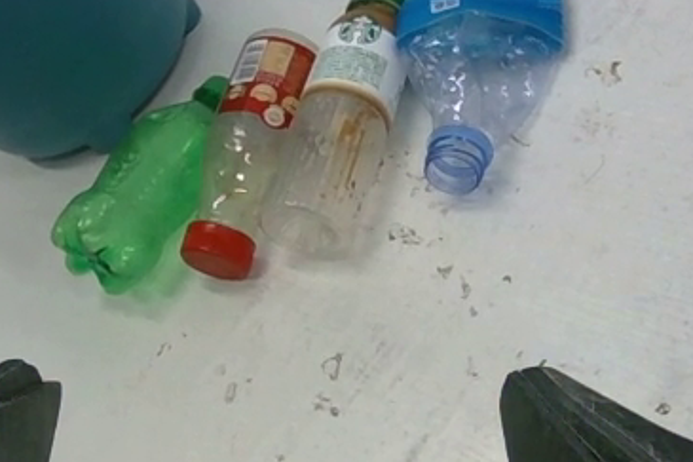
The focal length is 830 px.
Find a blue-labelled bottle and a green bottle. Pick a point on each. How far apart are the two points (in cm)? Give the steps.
Blue-labelled bottle: at (485, 12), depth ≈ 42.8 cm
Green bottle: at (116, 227), depth ≈ 46.5 cm
Difference in the image plane ≈ 22.7 cm
Depth difference = 46.5 − 42.8 = 3.7 cm
Total distance = √(difference in the image plane² + depth difference²) = √(22.7² + 3.7²) = 23.0 cm
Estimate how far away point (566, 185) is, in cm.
40.0
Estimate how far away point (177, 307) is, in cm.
48.9
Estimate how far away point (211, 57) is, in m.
0.604
